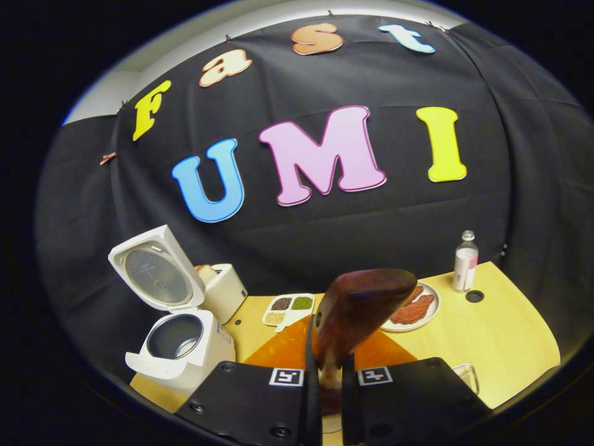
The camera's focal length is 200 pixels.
<question>At what distance from the camera does the white box @ (226, 288) appear? Answer in a sentence.</question>
<answer>Relative to the camera, the white box @ (226, 288) sits at a depth of 62.2 cm.</answer>
<question>From where this photo was taken, how far away is the surface at (309, 251)? Answer in a sentence.</question>
<answer>Along the camera's viewing axis, the surface at (309, 251) is 70.4 cm out.</answer>
<question>Tell me the distance between the bottle @ (466, 259) and the white box @ (226, 288). Tell me briefly.</question>
<answer>Straight-line distance, the bottle @ (466, 259) to the white box @ (226, 288): 72.5 cm.</answer>
<question>distance camera the bottle @ (466, 259)
Answer in a sentence.</question>
<answer>In camera coordinates, the bottle @ (466, 259) has a depth of 34.6 cm.</answer>
<question>How far away does the surface at (424, 96) sit from the point where this was shot? Answer in a sentence.</question>
<answer>From the lens, the surface at (424, 96) is about 44.3 cm away.</answer>
<question>Which object lies further away from the lens, the surface at (247, 344) or the surface at (189, 174)? Answer in a sentence.</question>
<answer>Of the surface at (247, 344) and the surface at (189, 174), the camera is farther from the surface at (189, 174).</answer>
<question>Depth to the surface at (244, 282), please. Answer in a sentence.</question>
<answer>The distance between the lens and the surface at (244, 282) is 80.6 cm.</answer>
